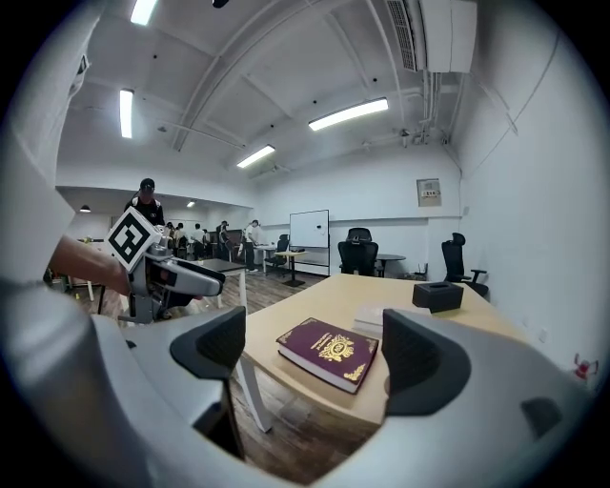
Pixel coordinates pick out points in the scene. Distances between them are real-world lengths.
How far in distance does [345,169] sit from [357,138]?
2.481ft

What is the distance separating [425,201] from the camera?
7.463 feet

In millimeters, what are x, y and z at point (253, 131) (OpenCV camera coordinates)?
(-1288, -2495, 2647)

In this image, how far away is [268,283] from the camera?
3.142 m

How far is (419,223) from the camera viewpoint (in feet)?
7.967

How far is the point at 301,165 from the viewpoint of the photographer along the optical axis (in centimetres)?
382.6

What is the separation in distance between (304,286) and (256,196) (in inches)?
146.81

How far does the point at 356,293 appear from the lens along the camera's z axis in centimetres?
76.2

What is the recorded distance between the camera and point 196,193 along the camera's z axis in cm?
328.6

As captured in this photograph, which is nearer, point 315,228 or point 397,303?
point 397,303

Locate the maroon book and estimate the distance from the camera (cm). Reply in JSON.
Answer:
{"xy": [328, 352], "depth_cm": 27.9}

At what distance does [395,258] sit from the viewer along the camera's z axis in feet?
7.153

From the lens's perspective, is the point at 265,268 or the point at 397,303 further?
the point at 265,268

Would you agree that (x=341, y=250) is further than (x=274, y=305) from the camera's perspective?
Yes

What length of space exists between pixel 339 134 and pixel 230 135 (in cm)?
251.0

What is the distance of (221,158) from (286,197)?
92.10 inches

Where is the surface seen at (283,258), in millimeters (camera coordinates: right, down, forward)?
(-745, 488, 3973)

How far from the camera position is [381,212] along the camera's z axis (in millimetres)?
2784
